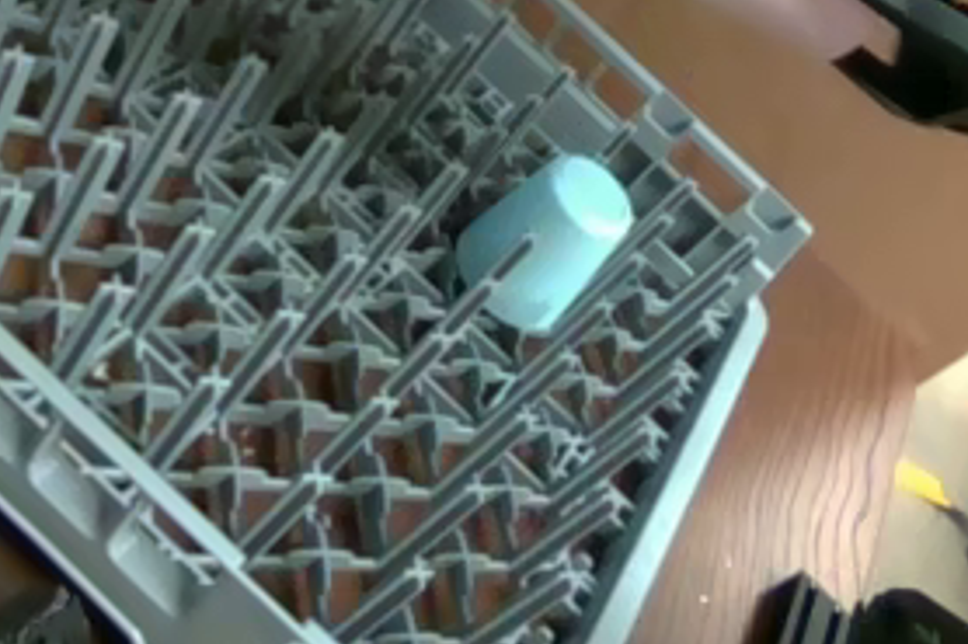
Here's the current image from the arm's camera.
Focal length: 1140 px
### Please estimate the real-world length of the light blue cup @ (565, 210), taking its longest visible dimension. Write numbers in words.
four inches

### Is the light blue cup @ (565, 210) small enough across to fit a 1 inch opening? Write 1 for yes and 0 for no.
0

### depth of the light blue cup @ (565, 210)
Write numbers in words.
twenty-four inches

